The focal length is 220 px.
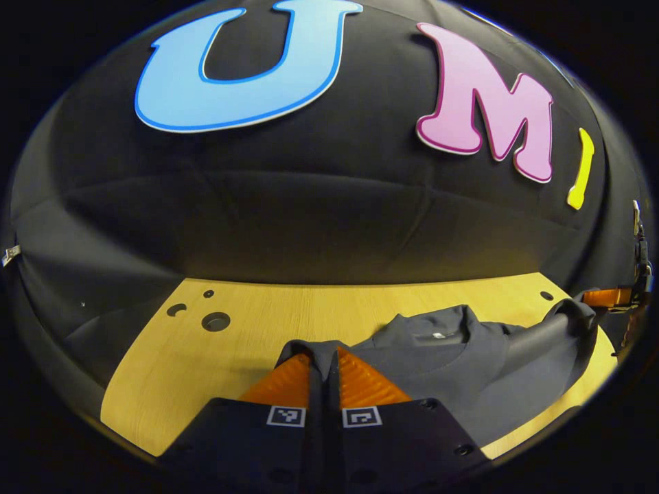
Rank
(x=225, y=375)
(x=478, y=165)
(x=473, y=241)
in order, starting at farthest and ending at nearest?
(x=473, y=241)
(x=478, y=165)
(x=225, y=375)

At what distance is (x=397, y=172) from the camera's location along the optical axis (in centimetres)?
28.1

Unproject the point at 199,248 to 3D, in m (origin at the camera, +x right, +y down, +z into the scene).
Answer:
(-0.240, 0.002, 0.357)

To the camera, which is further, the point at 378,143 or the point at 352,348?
the point at 352,348

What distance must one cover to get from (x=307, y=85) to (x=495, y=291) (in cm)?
61.9

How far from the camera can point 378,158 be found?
26.8 cm

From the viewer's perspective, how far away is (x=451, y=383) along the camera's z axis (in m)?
0.209

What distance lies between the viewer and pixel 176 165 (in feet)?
0.782

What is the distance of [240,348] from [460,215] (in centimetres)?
44.1

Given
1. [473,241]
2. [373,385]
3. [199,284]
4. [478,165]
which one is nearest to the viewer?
[373,385]

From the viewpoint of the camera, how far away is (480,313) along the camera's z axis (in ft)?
1.223

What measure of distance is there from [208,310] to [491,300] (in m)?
0.623

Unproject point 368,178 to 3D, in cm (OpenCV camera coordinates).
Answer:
(5.5, -10.8, 28.7)

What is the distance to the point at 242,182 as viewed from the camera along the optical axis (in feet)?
0.906

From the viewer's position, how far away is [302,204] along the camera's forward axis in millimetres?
310

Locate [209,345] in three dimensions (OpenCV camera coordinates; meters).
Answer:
(-0.192, 0.178, 0.282)

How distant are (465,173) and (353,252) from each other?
247 mm

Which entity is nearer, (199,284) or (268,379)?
(268,379)

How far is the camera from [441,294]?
1.436 ft

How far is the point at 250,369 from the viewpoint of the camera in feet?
0.835

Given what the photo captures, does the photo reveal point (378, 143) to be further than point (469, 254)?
No

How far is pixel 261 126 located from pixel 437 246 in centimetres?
36.9

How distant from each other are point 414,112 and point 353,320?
1.261 feet
